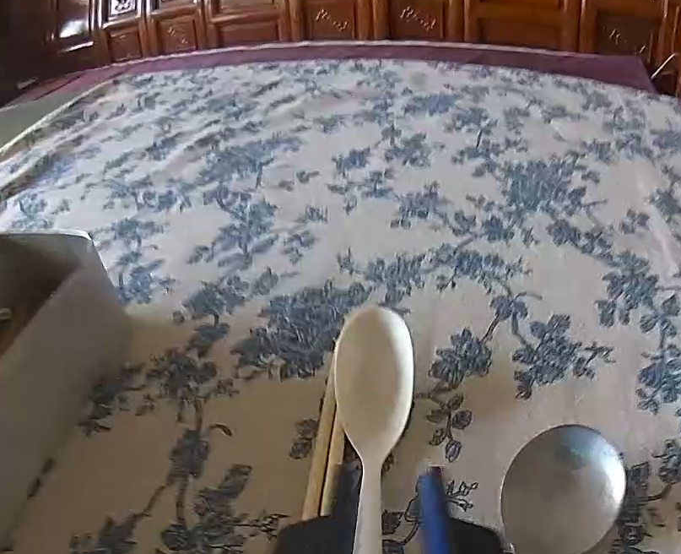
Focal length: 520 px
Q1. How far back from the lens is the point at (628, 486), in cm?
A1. 16.2

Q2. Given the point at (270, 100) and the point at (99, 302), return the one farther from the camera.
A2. point at (270, 100)

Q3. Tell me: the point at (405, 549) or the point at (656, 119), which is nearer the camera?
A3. point at (405, 549)

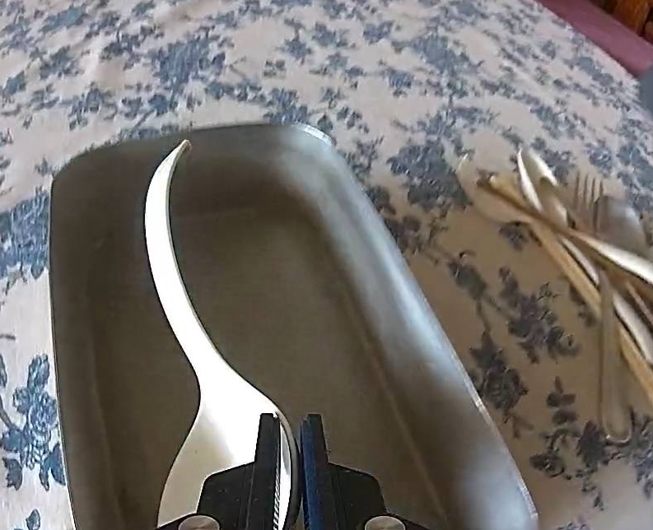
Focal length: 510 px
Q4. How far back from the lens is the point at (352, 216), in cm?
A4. 21.1

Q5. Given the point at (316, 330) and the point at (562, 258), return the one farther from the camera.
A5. point at (562, 258)

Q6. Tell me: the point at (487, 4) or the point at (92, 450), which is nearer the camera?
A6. point at (92, 450)

